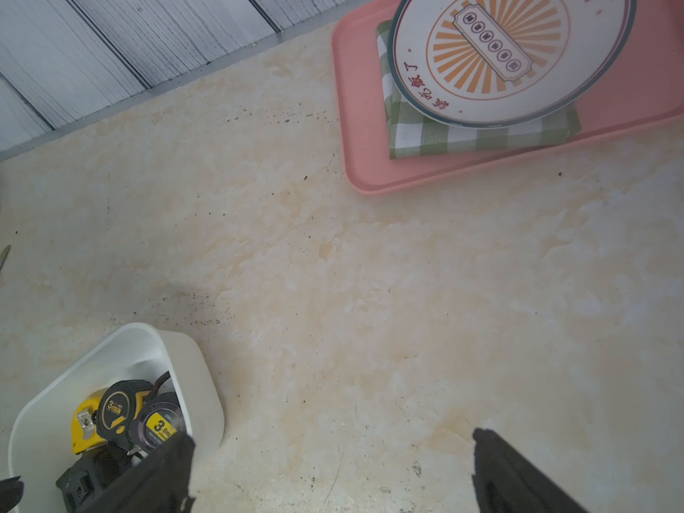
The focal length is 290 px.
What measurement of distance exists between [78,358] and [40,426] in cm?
8.8

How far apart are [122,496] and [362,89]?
369 millimetres

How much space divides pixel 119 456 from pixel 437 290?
1.298ft

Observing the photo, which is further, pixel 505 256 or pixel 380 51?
pixel 380 51

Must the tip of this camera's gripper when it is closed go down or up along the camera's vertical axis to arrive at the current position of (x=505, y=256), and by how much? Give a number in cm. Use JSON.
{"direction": "up", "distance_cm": 5.5}

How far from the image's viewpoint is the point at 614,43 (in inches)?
9.24

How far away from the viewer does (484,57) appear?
10.77 inches

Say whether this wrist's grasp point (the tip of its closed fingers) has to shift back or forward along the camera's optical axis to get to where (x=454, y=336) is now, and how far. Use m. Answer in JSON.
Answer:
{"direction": "forward", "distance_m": 0.171}

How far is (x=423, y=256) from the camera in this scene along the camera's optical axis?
0.286 metres

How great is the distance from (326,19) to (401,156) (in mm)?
222

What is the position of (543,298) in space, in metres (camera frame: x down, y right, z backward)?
(0.034, 0.173, -0.250)

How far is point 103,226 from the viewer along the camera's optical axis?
16.81 inches

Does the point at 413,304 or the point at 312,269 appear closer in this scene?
the point at 413,304

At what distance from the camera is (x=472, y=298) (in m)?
0.266

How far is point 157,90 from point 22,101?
22.6 cm

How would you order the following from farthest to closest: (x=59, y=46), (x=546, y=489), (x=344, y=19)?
(x=59, y=46)
(x=344, y=19)
(x=546, y=489)

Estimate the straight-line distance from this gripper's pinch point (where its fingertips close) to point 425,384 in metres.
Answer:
0.195

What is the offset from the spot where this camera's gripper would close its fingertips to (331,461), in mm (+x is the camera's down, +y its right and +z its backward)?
(131, -8, -179)

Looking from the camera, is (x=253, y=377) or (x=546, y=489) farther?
(x=253, y=377)

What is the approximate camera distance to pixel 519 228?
0.875 feet

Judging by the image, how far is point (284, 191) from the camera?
13.67 inches

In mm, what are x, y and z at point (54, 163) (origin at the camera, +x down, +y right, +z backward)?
(-149, -494, -490)

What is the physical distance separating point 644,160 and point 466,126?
0.146 metres

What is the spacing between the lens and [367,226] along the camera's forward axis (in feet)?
1.013

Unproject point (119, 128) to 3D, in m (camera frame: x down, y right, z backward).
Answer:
(-0.188, -0.354, -0.459)

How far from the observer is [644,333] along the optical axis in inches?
8.94

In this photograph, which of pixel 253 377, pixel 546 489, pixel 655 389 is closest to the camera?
pixel 546 489
